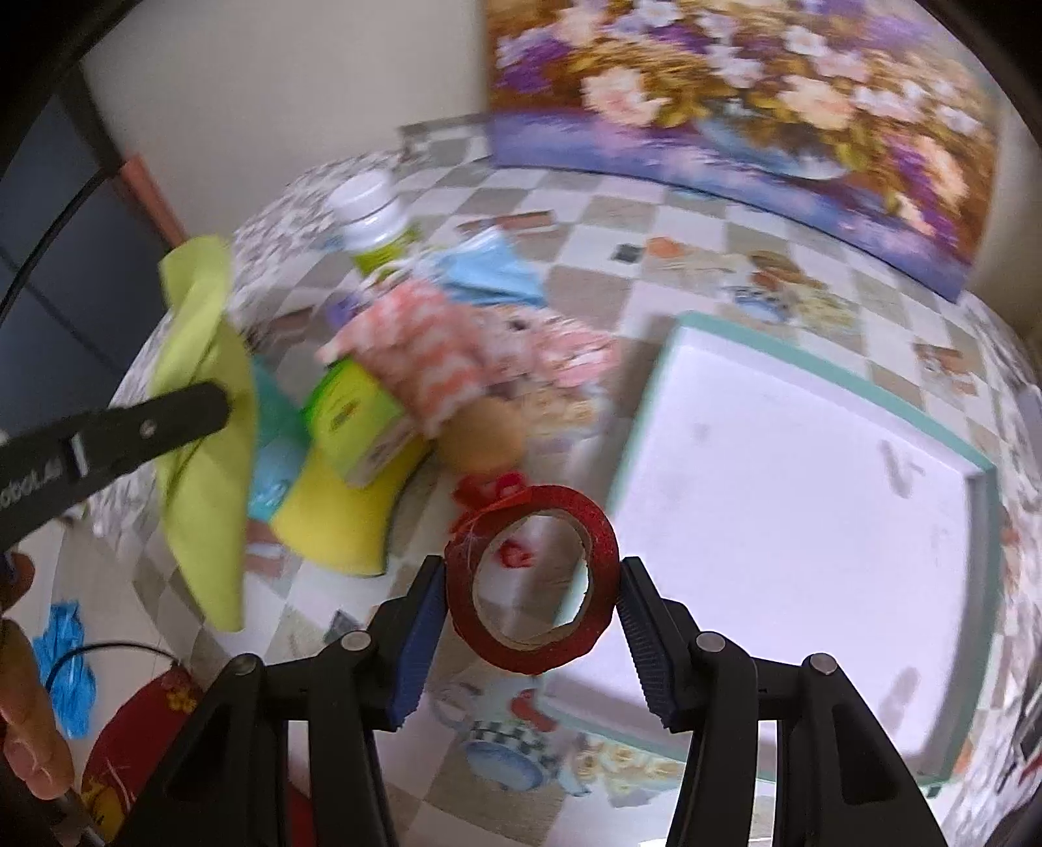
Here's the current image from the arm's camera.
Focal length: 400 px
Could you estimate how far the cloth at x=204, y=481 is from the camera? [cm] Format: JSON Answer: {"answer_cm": 10.7}
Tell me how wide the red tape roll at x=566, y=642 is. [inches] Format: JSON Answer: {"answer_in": 2.1}
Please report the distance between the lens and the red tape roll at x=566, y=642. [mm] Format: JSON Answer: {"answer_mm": 106}
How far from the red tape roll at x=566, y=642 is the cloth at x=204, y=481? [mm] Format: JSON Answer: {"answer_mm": 133}
